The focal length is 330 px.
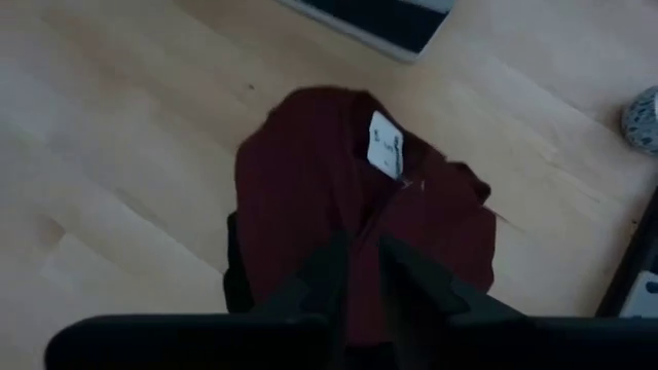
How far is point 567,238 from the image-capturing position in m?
0.29

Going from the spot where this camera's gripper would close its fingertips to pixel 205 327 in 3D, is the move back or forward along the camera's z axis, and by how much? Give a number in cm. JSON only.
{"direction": "back", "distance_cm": 7.4}

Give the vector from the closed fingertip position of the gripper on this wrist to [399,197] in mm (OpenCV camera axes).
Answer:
(36, -11, 123)

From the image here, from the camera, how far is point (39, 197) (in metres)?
0.28

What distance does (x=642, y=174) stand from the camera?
0.992 ft

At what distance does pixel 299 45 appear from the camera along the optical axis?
0.31 meters

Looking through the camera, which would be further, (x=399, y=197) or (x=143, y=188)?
(x=143, y=188)

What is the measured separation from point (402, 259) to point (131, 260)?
0.865 feet

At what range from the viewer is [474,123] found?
11.97 inches

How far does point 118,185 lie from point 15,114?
0.371ft

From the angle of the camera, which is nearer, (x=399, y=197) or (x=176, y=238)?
(x=399, y=197)

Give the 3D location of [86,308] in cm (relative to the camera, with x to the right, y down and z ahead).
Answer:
(-19.4, 9.6, 26.2)

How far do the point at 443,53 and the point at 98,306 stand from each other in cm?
36.9

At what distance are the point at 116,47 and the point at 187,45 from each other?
0.06 metres

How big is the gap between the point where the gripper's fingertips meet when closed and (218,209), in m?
0.20

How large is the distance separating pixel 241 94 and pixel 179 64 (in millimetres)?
64

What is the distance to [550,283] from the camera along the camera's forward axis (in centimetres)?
28.2

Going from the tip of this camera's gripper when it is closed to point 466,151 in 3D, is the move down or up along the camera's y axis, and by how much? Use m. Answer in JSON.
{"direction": "up", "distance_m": 0.050}

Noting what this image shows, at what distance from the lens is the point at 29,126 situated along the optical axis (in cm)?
28.6

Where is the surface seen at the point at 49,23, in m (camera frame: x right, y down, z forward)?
(-0.259, -0.151, 0.304)

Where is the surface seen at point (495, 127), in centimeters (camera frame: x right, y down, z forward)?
(14.9, -5.4, 30.4)

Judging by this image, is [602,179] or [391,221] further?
[602,179]

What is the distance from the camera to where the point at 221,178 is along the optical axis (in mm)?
286

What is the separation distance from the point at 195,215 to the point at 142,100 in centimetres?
11.6

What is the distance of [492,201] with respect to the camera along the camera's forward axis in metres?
0.29
